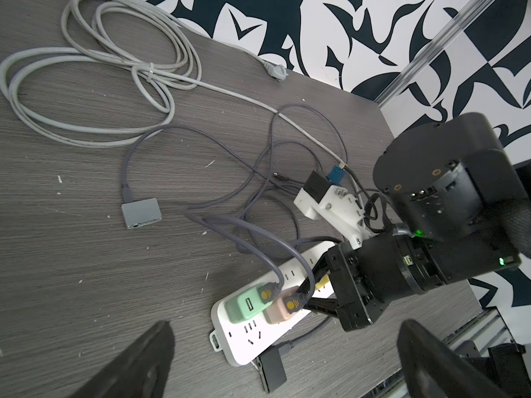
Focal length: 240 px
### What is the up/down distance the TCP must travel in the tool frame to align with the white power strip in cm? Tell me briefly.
Move 17 centimeters down.

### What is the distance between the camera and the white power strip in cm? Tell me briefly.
Somewhere near 27 centimeters.

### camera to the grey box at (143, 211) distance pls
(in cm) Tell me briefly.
Close to 30 centimeters.

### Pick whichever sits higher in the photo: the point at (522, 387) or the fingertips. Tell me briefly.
The fingertips are higher in the photo.

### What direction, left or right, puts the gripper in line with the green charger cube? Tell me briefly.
Left.

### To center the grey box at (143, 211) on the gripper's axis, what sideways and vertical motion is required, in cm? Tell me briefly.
It's 17 centimeters to the left and 5 centimeters down.

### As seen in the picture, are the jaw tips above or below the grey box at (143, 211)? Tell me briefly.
In the picture, the jaw tips are below the grey box at (143, 211).

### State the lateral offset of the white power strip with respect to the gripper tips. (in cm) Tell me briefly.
Best guess: 4 centimeters to the left.

